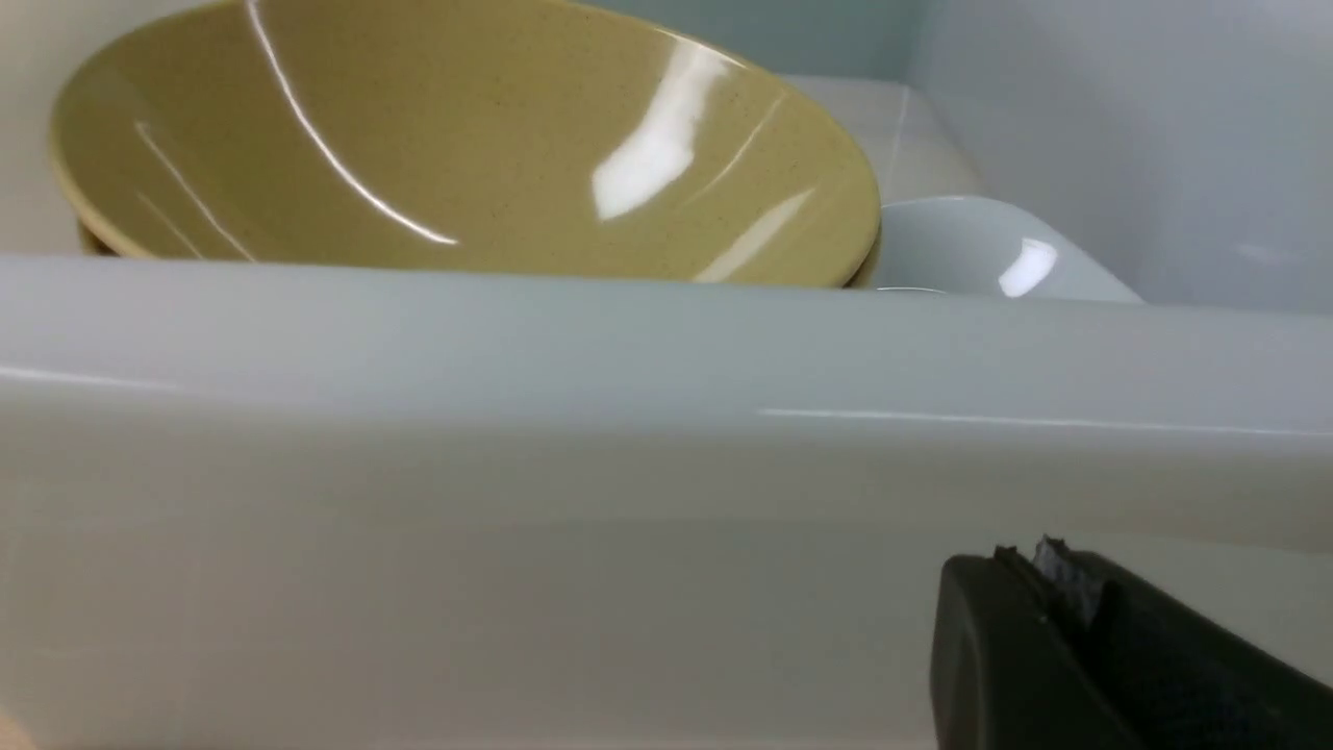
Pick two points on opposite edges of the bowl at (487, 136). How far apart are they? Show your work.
Real span ≈ 22.6 cm
Opposite edges: (53, 116), (859, 150)
Span in the image = √((859 - 53)² + (150 - 116)²) = 807 px
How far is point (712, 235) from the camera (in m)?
0.327
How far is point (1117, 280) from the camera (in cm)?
35.6
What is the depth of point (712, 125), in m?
0.343
